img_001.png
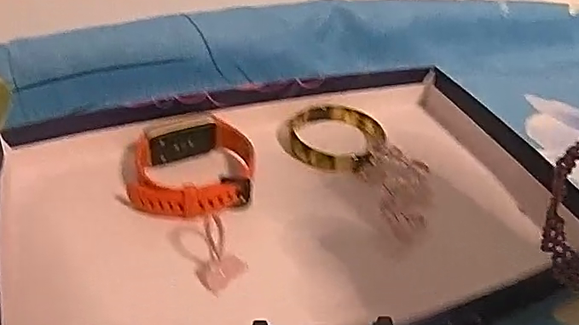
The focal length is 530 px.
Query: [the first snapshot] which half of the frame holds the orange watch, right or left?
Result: left
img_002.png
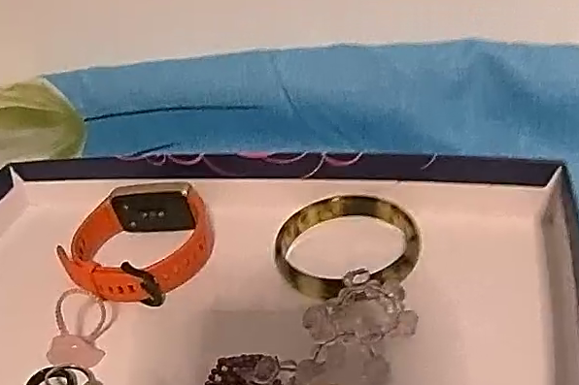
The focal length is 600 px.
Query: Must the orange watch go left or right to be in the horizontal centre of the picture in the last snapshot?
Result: right
